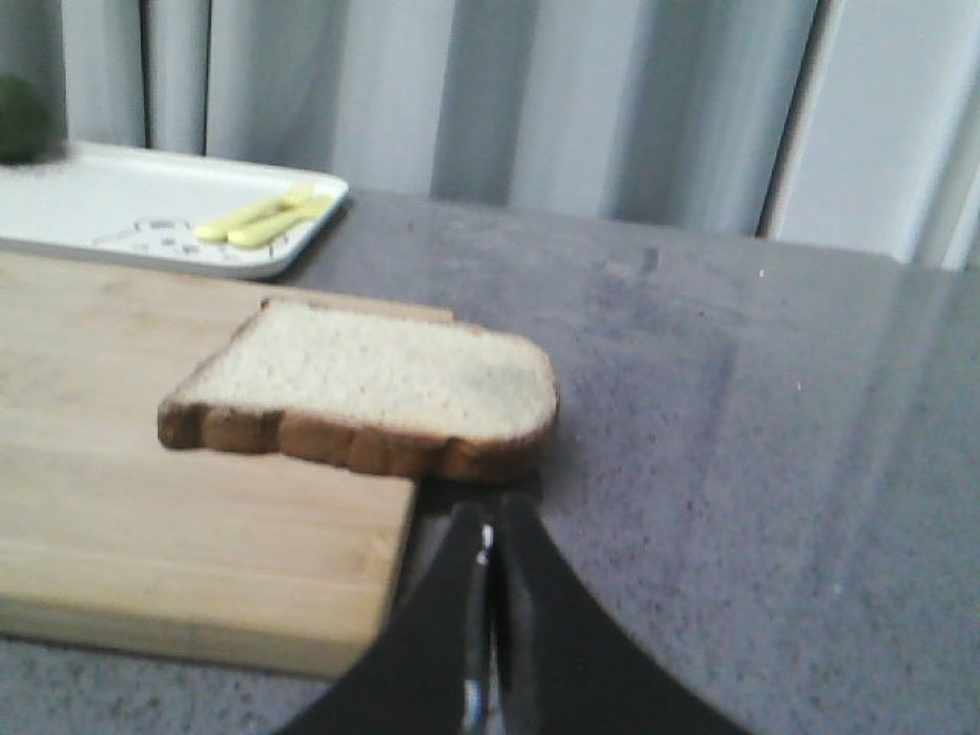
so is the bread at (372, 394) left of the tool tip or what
Yes
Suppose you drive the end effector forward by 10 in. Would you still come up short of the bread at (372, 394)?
No
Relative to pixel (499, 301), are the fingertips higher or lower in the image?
Lower
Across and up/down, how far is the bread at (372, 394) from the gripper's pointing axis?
1.9 in left, 1.8 in down
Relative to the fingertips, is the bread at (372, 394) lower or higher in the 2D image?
Higher
